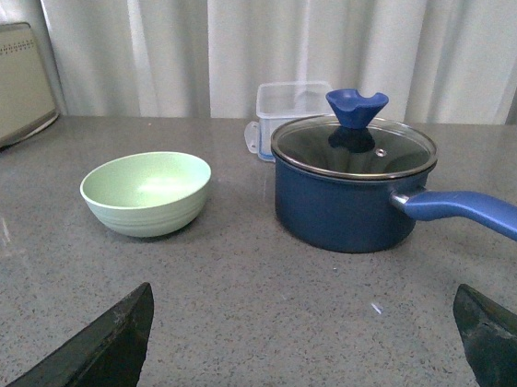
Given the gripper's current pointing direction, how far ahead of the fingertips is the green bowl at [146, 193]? I'd say 31.4 centimetres.
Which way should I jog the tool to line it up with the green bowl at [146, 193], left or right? Pretty sure it's left.
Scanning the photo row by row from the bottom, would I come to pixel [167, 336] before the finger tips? Yes.
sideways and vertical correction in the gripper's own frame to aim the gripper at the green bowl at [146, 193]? Shift 15.1 centimetres left and 13.1 centimetres down.
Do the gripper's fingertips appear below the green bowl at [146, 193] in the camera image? Yes.
